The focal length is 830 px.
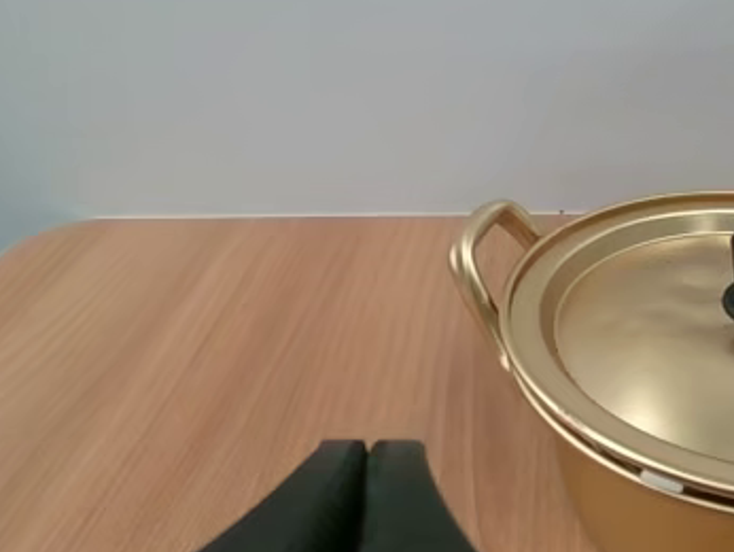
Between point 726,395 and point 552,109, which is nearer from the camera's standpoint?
point 726,395

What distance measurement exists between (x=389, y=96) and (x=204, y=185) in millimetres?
135

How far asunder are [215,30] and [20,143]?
0.515 ft

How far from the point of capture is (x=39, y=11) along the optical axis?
0.48m

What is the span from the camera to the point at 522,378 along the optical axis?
0.24 meters

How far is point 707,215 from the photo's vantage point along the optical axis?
0.31 m

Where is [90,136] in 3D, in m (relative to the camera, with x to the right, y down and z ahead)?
(-0.168, -0.085, 0.526)

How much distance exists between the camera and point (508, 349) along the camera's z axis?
0.25m

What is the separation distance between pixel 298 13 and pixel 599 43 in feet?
0.54

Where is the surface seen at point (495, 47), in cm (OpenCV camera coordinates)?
(7.0, -12.4, 44.2)

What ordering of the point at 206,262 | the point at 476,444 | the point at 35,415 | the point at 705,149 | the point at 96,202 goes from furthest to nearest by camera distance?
the point at 96,202, the point at 206,262, the point at 705,149, the point at 35,415, the point at 476,444

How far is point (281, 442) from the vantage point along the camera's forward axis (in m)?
0.35

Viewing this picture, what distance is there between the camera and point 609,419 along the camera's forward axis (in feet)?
0.72

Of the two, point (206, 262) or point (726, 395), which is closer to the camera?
point (726, 395)

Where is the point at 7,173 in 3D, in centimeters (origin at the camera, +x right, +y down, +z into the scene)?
(-22.7, -6.6, 55.3)

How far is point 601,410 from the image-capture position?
22.3 centimetres

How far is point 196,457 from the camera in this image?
345 mm

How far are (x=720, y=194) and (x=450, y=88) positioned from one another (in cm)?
18.7

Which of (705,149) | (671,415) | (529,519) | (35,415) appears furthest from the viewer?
(705,149)

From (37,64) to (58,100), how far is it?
0.02 m

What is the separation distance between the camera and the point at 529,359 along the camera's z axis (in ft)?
0.81

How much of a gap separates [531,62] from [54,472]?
30.6 cm
